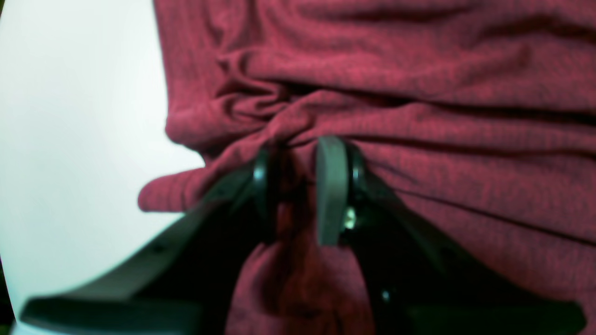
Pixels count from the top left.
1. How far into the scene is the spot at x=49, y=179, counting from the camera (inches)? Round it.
7
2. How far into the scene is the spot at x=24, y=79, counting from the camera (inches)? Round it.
7
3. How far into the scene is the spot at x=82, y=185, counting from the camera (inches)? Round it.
6
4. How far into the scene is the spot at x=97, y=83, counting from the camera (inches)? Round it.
6
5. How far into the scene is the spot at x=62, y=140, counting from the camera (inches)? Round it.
7
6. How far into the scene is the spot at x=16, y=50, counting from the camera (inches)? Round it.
7
